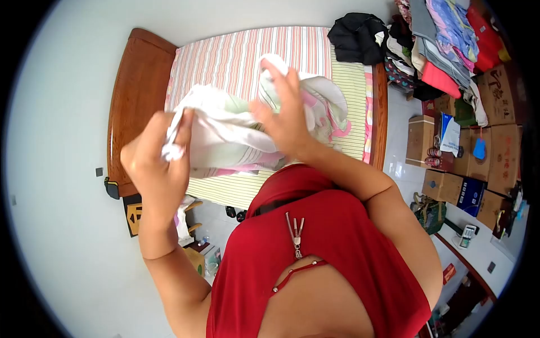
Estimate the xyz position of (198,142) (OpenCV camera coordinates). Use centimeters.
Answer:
(-8.4, -2.0, 18.9)

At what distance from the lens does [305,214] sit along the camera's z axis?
0.265m

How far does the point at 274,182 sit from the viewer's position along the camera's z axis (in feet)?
1.456

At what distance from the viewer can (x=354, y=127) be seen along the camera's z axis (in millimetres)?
1227

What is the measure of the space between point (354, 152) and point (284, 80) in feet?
3.956

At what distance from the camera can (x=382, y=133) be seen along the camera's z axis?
3.468 ft

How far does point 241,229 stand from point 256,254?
0.077 m

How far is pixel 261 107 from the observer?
201 millimetres

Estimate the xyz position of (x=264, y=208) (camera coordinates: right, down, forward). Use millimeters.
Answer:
(-14, 107, 369)

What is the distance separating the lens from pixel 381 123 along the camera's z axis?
105.3 centimetres

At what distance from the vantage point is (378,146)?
1.072 m

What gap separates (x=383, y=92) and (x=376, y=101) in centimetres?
9.3

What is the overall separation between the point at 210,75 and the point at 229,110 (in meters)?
1.541

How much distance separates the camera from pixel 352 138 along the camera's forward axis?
1.244 meters

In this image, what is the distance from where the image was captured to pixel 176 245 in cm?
28.8

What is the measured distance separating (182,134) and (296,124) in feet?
0.484

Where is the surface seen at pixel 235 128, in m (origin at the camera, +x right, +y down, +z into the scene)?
(-0.043, -0.038, 0.208)

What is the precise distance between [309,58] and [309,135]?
4.260 feet
